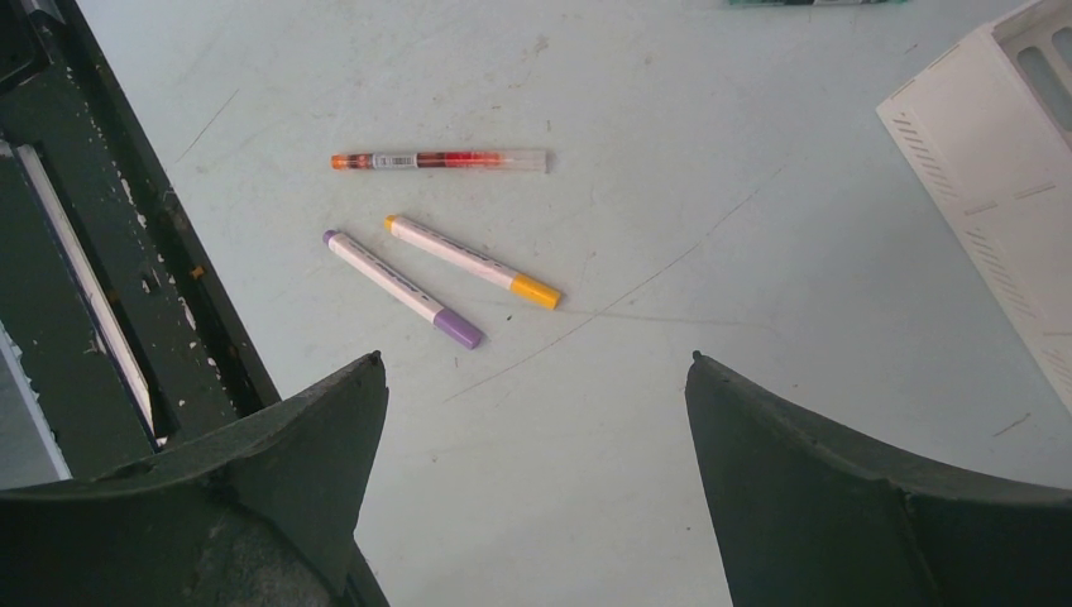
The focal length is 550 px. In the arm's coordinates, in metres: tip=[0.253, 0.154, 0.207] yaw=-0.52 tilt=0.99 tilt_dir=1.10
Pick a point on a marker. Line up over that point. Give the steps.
Marker: at (340, 243)
Where the gripper would land: (558, 359)
Error right in the image ~ -0.141 m
Error up in the image ~ 0.074 m
Image right, in the arm's axes = (cos(yaw), sin(yaw)) = (cos(-0.52), sin(-0.52)) = (0.868, -0.497)
Image up, in the arm's axes = (-sin(yaw), cos(yaw)) = (0.497, 0.868)
Move = error right * image right + error up * image up = -0.141 * (0.868, -0.497) + 0.074 * (0.497, 0.868) = (-0.086, 0.134) m
Goal = tip + move = (0.253, 0.154) + (-0.086, 0.134) = (0.167, 0.288) m
Distance to move = sqrt((-0.086)**2 + 0.134**2) = 0.159 m
Lined up to begin with (within 0.02 m)? 0.159 >= 0.02, so no
